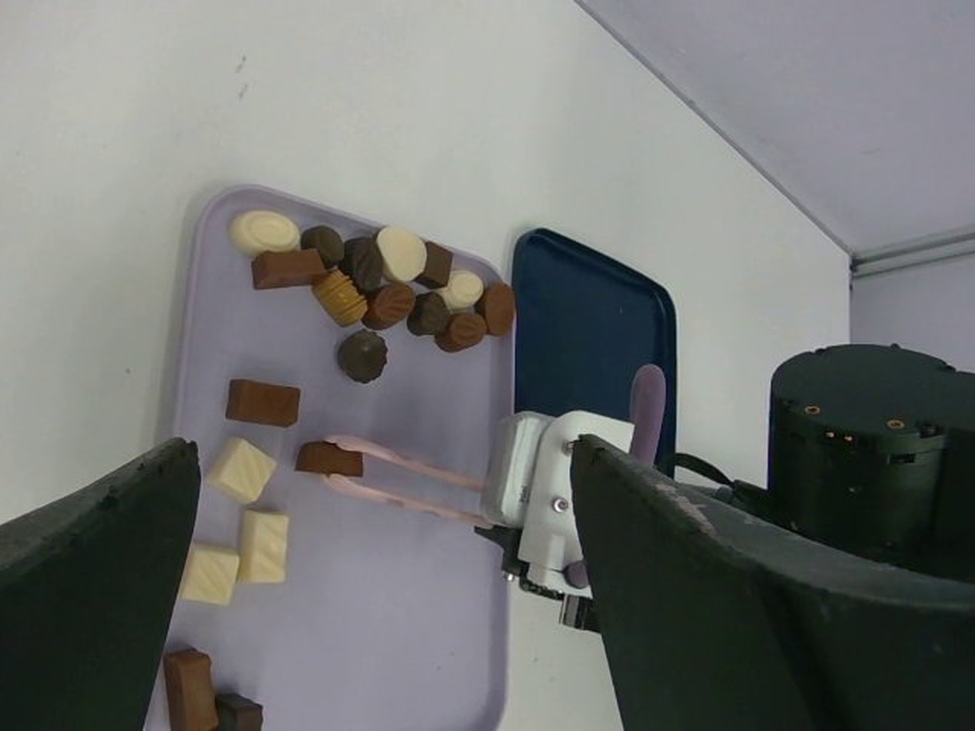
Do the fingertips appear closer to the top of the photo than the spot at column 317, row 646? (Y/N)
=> Y.
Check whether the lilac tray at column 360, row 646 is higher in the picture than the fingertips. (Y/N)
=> N.
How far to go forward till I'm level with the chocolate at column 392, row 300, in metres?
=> 0.196
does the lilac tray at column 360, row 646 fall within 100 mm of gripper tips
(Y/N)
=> N.
